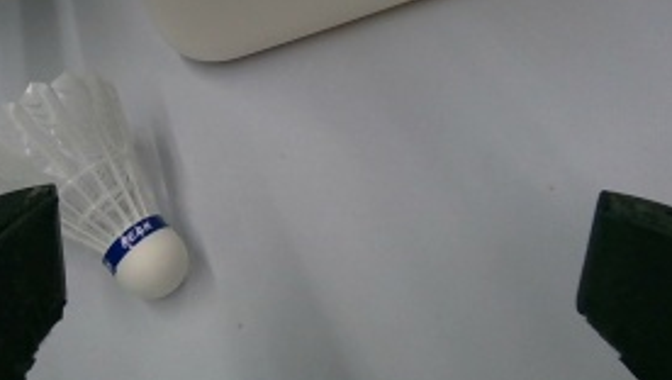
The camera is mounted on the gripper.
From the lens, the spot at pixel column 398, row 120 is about 9 in away.
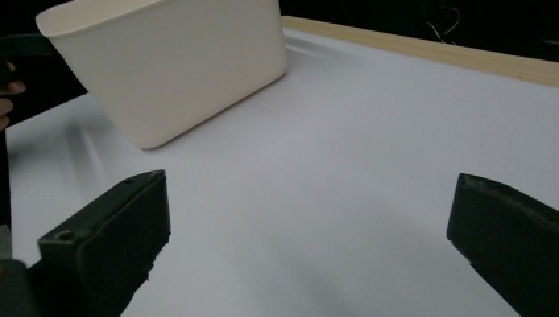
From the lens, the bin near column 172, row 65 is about 12 in away.
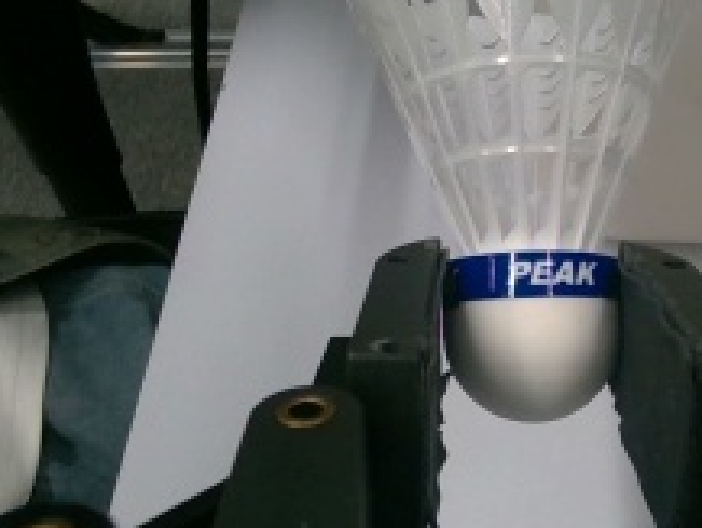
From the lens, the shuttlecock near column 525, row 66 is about 3 in away.
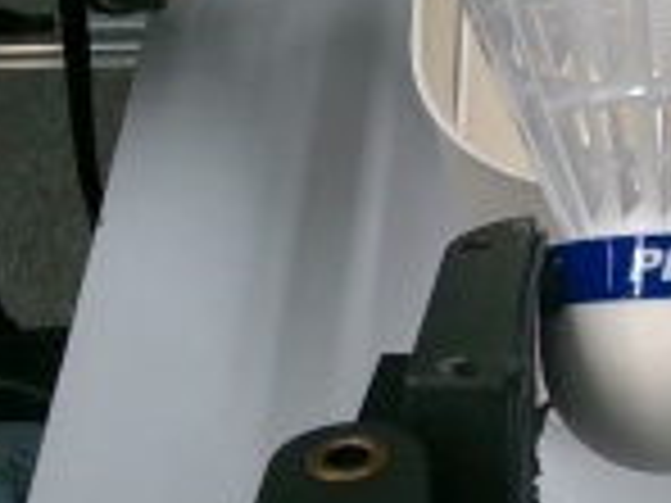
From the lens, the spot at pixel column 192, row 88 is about 16 in away.
